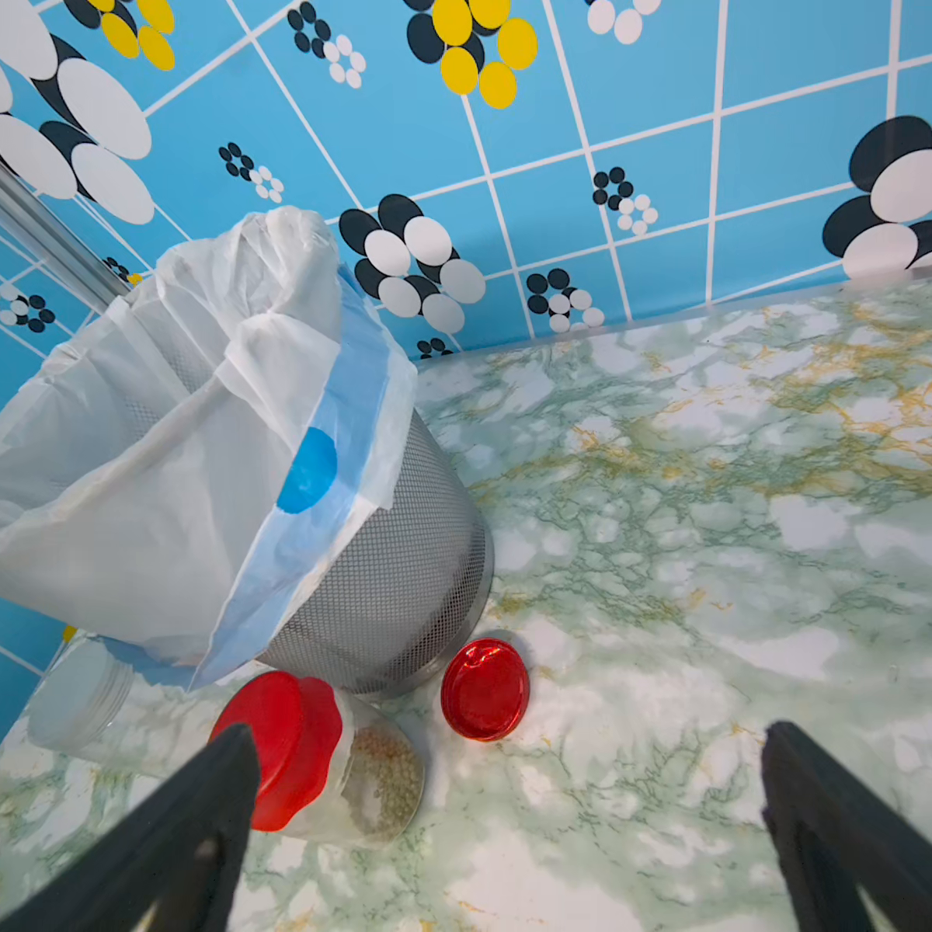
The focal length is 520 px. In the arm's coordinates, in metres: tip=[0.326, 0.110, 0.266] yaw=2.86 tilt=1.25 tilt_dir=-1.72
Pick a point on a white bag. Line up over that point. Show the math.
White bag: at (106, 512)
Where the gripper would land: (685, 907)
Offset right in the picture ≈ -0.168 m
Offset up in the picture ≈ 0.098 m
Picture right, in the arm's axes = (cos(yaw), sin(yaw)) = (cos(2.86), sin(2.86)) = (-0.961, 0.278)
Picture up, in the arm's axes = (-sin(yaw), cos(yaw)) = (-0.278, -0.961)
Move = offset right × picture right + offset up × picture up = -0.168 × (-0.961, 0.278) + 0.098 × (-0.278, -0.961) = (0.134, -0.141) m
Target = tip + move = (0.326, 0.110) + (0.134, -0.141) = (0.460, -0.031) m
Distance to move = √(0.134² + (-0.141)²) = 0.195 m
Lined up already (within 0.02 m)? 0.195 ≥ 0.02, so no
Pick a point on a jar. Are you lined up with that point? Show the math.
Jar: at (339, 762)
Where the gripper would land: (685, 907)
Offset right in the picture ≈ -0.158 m
Offset up in the picture ≈ 0.054 m
Picture right, in the arm's axes = (cos(yaw), sin(yaw)) = (cos(2.86), sin(2.86)) = (-0.961, 0.278)
Picture up, in the arm's axes = (-sin(yaw), cos(yaw)) = (-0.278, -0.961)
Move = offset right × picture right + offset up × picture up = -0.158 × (-0.961, 0.278) + 0.054 × (-0.278, -0.961) = (0.137, -0.096) m
Target = tip + move = (0.326, 0.110) + (0.137, -0.096) = (0.463, 0.014) m
Distance to move = √(0.137² + (-0.096)²) = 0.167 m
Lined up (within 0.02 m)? 0.167 ≥ 0.02, so no
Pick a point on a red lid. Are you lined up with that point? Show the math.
Red lid: at (288, 710)
Where the gripper would land: (685, 907)
Offset right in the picture ≈ -0.173 m
Offset up in the picture ≈ 0.071 m
Picture right, in the arm's axes = (cos(yaw), sin(yaw)) = (cos(2.86), sin(2.86)) = (-0.961, 0.278)
Picture up, in the arm's axes = (-sin(yaw), cos(yaw)) = (-0.278, -0.961)
Move = offset right × picture right + offset up × picture up = -0.173 × (-0.961, 0.278) + 0.071 × (-0.278, -0.961) = (0.147, -0.116) m
Target = tip + move = (0.326, 0.110) + (0.147, -0.116) = (0.473, -0.006) m
Distance to move = √(0.147² + (-0.116)²) = 0.187 m
Lined up (within 0.02 m)? 0.187 ≥ 0.02, so no
